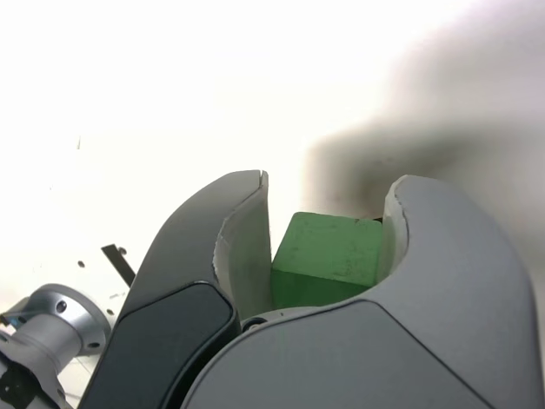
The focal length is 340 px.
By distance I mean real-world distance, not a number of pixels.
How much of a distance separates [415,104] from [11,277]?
465mm

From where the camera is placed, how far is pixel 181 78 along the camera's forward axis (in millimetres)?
229

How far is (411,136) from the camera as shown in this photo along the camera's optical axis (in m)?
0.209

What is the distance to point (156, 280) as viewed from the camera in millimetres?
76

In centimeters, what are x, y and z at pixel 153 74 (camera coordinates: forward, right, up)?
(23.2, -8.2, 9.0)

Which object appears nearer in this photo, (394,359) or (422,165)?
(394,359)

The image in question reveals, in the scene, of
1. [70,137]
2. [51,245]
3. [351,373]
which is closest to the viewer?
[351,373]

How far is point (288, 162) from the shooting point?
238mm

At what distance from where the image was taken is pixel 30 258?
14.50 inches

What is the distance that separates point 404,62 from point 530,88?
0.219 ft

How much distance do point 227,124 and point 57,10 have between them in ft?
0.456

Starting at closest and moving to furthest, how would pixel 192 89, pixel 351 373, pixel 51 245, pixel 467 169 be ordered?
pixel 351 373
pixel 467 169
pixel 192 89
pixel 51 245

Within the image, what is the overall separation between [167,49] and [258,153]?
0.299ft

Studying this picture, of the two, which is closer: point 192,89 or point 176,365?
point 176,365

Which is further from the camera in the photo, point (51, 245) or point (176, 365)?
point (51, 245)

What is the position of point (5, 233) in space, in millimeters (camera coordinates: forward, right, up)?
(359, -288, -31)

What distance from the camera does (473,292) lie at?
0.206 ft

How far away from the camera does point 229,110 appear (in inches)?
9.10

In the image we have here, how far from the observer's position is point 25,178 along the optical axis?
1.023 ft

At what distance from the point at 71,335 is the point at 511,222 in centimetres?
42.4

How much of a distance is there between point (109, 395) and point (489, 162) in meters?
0.225

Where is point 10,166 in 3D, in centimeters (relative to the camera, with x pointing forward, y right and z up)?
(31.0, -24.4, 3.6)

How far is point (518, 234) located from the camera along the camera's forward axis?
220mm
